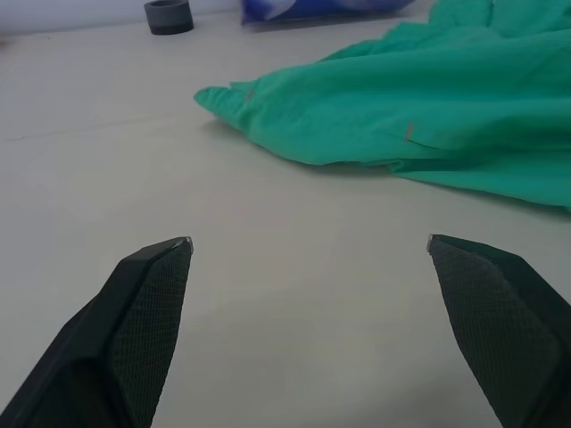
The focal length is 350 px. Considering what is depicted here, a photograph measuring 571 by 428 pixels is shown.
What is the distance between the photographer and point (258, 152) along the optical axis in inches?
9.31

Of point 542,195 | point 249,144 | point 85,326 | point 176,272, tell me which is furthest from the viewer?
point 249,144

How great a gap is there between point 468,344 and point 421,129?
0.502 ft

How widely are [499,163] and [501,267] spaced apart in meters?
0.16

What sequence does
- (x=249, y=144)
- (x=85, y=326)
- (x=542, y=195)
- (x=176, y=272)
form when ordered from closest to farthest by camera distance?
(x=85, y=326), (x=176, y=272), (x=542, y=195), (x=249, y=144)

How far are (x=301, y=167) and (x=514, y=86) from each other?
139 mm

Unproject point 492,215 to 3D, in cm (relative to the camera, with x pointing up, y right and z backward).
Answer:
(0.1, 10.7, -18.2)

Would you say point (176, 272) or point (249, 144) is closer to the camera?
point (176, 272)

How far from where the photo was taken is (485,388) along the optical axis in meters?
0.08

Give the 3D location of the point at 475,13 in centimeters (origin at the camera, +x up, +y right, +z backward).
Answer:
(19.7, 18.5, -33.8)

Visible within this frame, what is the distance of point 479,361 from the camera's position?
7.7cm

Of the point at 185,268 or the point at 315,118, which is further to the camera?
the point at 315,118

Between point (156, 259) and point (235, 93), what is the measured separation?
7.72 inches

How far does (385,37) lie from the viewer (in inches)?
13.38

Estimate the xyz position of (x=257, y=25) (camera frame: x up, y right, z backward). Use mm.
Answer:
(279, -41, -512)

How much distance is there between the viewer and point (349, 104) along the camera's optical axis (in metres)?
0.23

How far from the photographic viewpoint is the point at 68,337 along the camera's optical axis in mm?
61

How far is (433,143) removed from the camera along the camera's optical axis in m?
0.20

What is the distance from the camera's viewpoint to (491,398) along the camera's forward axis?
0.242 feet

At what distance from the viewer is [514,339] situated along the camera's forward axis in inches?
2.60

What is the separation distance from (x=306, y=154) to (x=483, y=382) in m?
0.16
